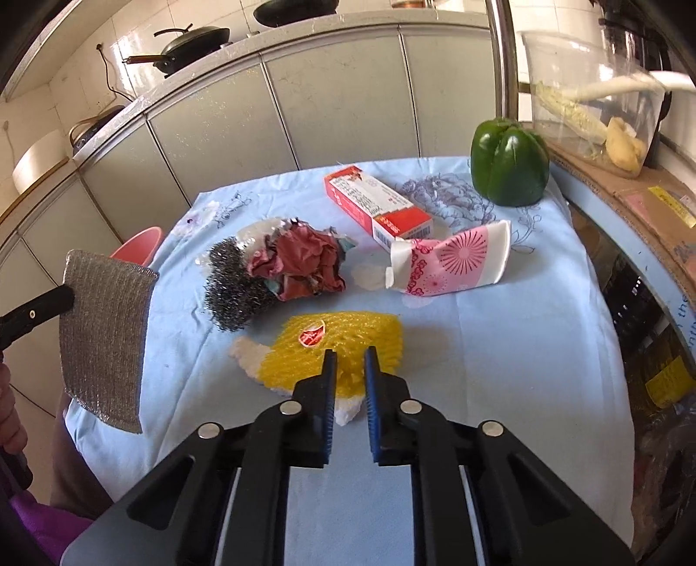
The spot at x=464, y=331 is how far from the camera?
16.2cm
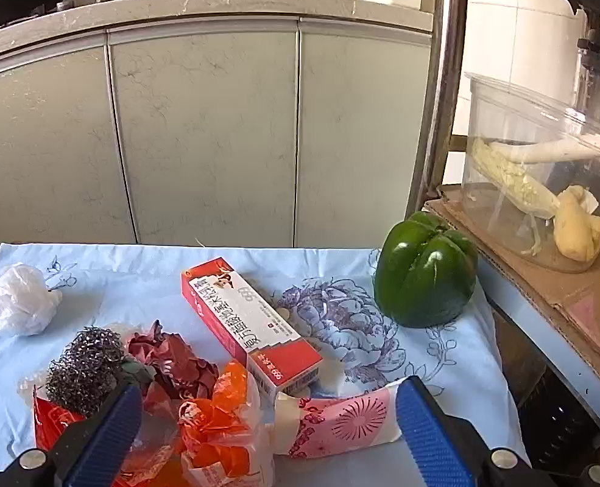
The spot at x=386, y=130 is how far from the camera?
93.4cm
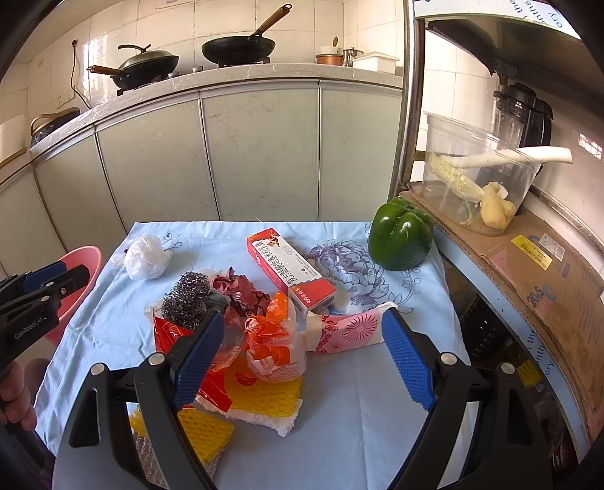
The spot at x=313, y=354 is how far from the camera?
21.0cm
